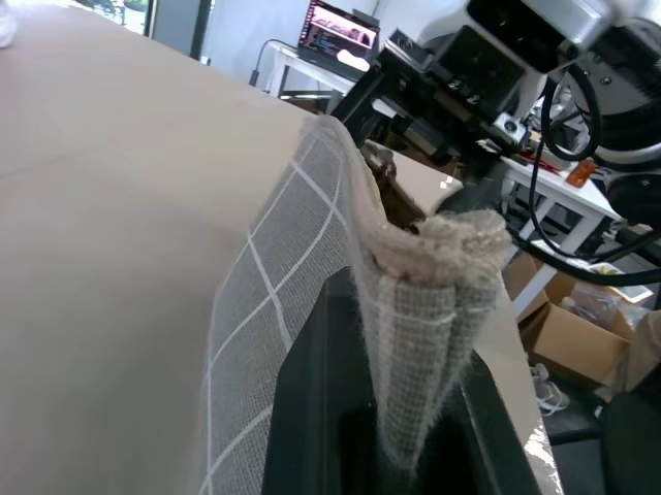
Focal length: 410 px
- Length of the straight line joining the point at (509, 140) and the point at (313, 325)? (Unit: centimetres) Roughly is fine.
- 15 cm
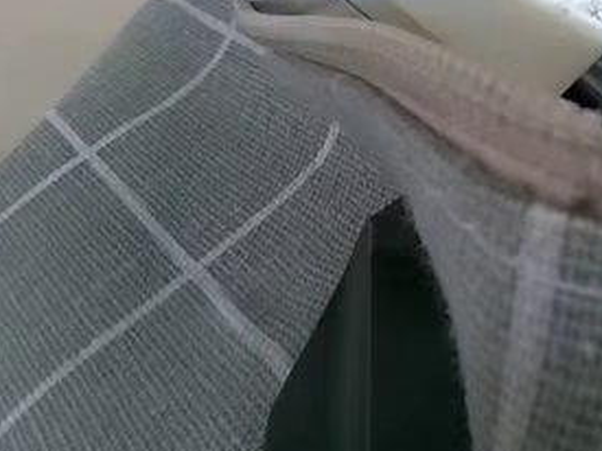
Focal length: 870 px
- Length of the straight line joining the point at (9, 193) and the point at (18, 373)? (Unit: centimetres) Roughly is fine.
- 4 cm
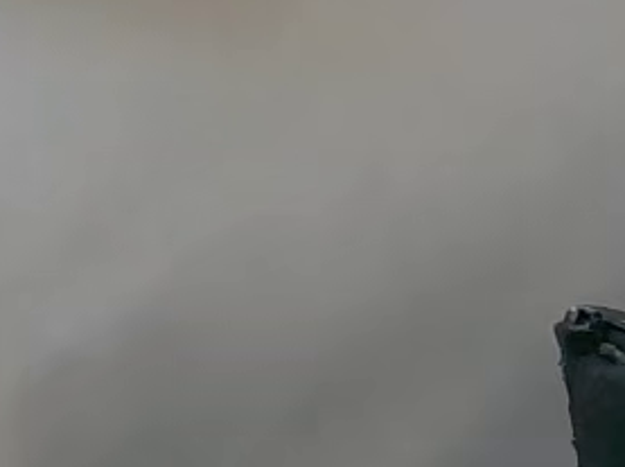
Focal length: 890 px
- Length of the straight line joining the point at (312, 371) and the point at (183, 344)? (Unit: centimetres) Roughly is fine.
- 2 cm
